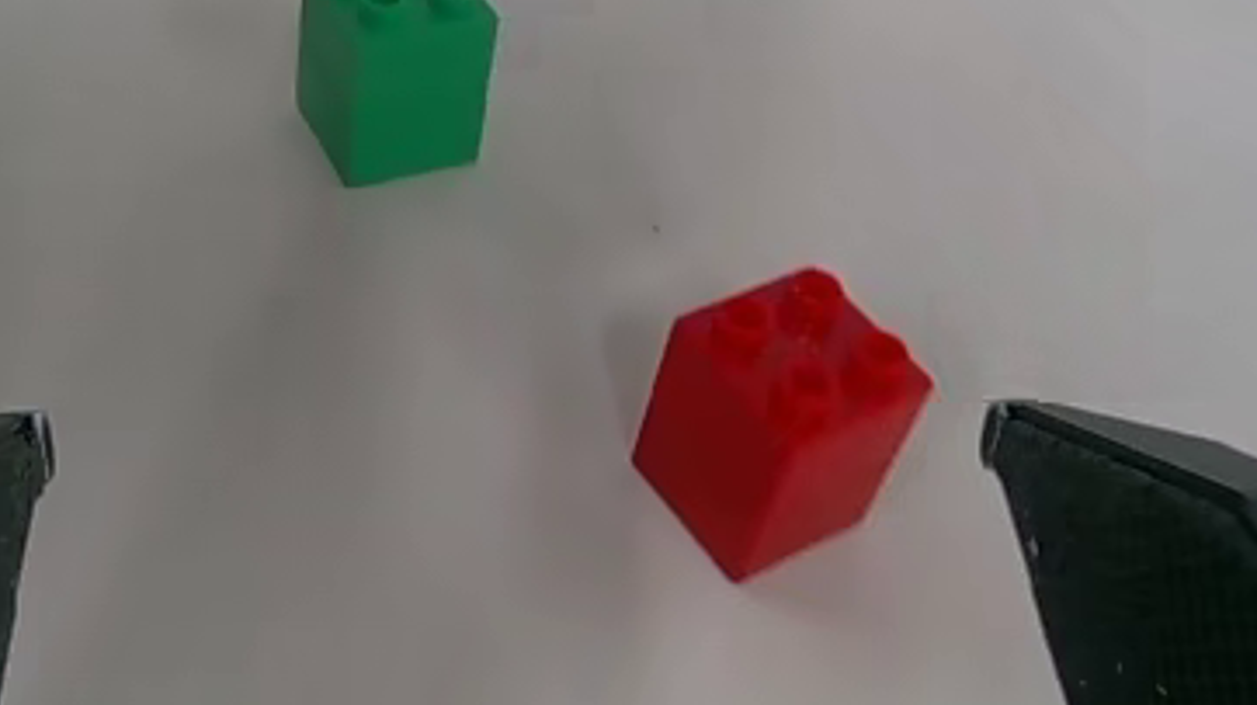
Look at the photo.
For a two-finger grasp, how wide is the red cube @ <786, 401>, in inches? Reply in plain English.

The width across the red cube @ <786, 401> works out to 1.8 in.

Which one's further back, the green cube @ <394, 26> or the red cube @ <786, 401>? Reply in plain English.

Out of the green cube @ <394, 26> and the red cube @ <786, 401>, the one further from the camera is the green cube.

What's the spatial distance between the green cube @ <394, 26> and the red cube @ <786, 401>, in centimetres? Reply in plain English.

Measured in 3D, the distance from the green cube @ <394, 26> to the red cube @ <786, 401> is 11.1 cm.

